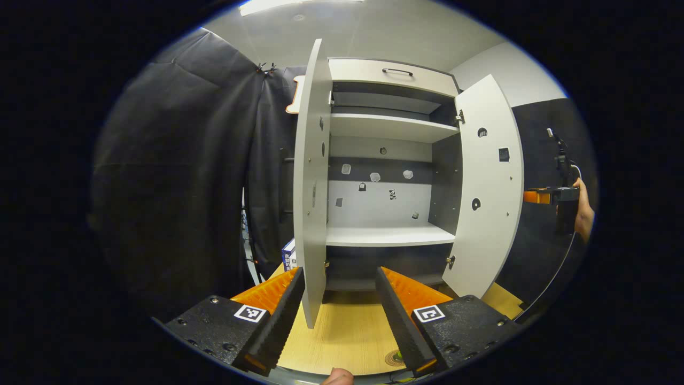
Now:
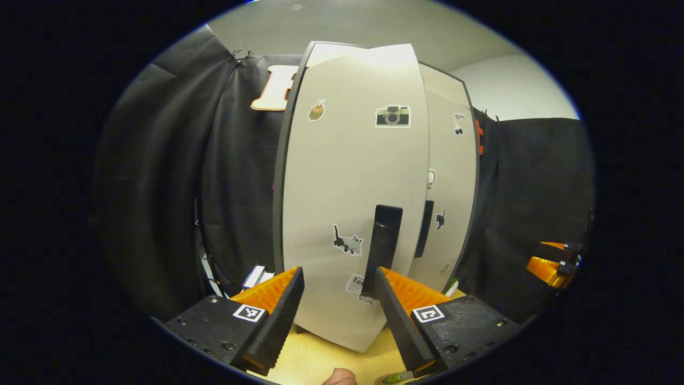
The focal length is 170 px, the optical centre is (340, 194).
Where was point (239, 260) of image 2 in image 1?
[277, 240]
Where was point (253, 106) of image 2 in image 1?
[287, 110]
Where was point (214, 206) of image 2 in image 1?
[259, 192]
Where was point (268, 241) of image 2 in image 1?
hidden
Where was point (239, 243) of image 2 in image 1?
[279, 223]
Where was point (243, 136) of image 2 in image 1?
[282, 135]
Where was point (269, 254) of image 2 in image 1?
hidden
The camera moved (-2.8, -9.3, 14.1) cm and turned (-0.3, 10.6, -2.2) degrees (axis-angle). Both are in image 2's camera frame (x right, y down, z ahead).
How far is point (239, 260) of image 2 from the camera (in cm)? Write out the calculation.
Same point in image 1: (277, 240)
Lens distortion: too large to triangulate
Estimated depth: about 65.0 cm
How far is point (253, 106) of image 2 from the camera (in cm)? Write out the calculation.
Same point in image 1: (287, 110)
Lens distortion: too large to triangulate
Estimated depth: about 54.5 cm
